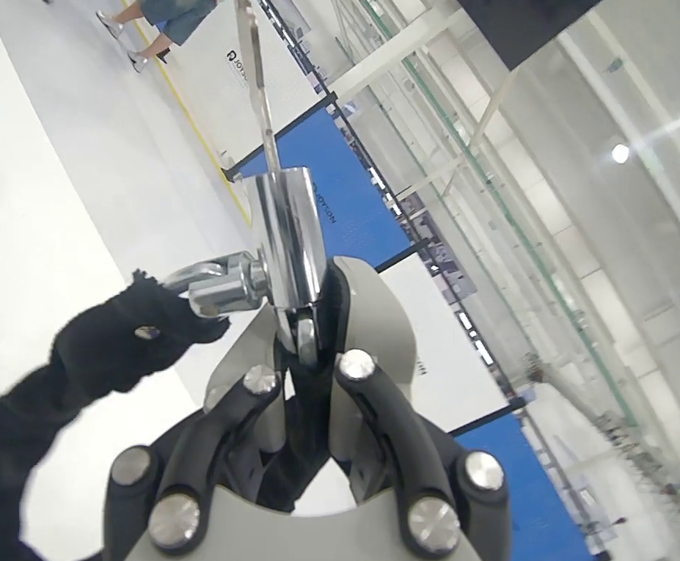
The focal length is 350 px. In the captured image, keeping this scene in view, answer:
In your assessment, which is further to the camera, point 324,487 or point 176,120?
point 176,120

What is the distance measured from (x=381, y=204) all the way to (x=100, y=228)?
211.2cm

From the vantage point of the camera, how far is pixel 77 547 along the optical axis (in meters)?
0.260

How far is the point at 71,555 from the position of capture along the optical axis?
0.832 feet

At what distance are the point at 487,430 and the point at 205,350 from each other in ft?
7.705

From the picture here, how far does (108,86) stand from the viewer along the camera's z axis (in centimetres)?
204.4

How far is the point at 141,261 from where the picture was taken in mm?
1530

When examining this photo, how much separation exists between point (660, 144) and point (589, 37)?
4.330ft

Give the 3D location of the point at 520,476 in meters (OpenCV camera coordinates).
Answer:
(1.428, 1.521, 2.842)

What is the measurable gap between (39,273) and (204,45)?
368.6 cm

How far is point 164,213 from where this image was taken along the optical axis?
76.05 inches

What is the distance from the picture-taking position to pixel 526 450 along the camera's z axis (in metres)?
2.826

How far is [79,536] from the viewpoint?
26.7 centimetres

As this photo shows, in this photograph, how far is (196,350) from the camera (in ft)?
5.236

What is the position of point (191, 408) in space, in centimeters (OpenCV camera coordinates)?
(-20.2, 17.9, 47.1)

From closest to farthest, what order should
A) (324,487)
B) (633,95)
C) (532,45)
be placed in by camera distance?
(324,487), (532,45), (633,95)

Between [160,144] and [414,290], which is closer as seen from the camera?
[160,144]
